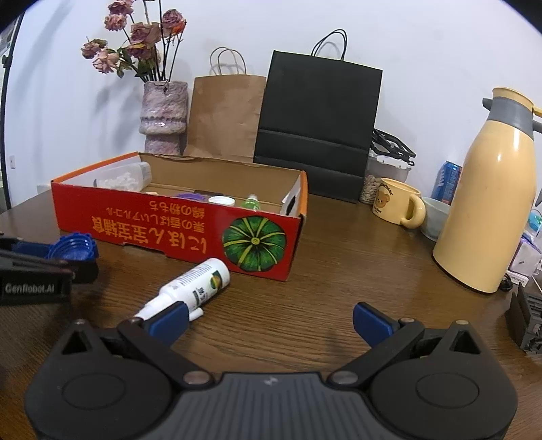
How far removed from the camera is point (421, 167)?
60.4 centimetres

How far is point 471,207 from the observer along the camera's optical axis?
0.909ft

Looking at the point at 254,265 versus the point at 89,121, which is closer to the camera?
the point at 254,265

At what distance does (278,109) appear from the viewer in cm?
50.9

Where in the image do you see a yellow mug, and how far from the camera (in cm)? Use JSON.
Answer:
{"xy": [396, 201], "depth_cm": 46.6}

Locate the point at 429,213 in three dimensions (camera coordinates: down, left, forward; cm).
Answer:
(-6.2, -30.7, 42.2)

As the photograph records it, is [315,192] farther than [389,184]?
Yes

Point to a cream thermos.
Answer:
[491, 210]

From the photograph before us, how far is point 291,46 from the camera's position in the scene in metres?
0.517

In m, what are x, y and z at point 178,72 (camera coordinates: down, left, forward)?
(-0.517, 0.281, 0.587)

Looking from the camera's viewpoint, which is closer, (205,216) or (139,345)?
(139,345)

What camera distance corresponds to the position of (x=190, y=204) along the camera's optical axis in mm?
222

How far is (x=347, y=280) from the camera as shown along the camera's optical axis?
275mm

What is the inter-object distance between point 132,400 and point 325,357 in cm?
16.0

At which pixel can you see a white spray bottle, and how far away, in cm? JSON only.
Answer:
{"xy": [193, 286], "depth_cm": 18.7}

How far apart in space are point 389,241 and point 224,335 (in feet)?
1.071

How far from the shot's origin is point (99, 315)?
6.57 inches

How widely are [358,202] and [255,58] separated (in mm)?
478

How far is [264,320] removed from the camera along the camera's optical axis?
0.203 metres

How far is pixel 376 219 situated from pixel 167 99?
22.93 inches
